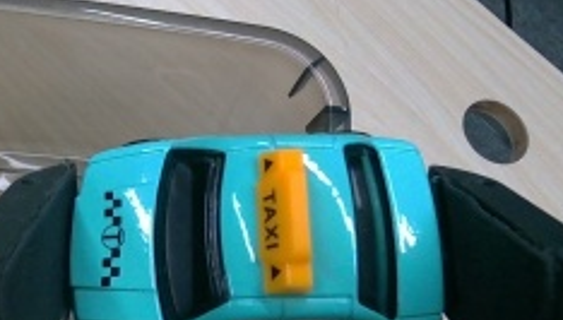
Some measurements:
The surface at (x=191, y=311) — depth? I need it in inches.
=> around 3.1 inches
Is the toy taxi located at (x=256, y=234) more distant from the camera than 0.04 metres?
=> yep
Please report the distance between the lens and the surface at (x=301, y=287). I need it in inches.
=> around 3.0 inches
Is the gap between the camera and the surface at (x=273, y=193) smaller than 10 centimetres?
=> yep
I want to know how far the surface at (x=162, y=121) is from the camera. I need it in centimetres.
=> around 27.9 centimetres
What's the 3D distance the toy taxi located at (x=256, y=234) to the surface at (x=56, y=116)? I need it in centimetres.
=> around 23.2 centimetres
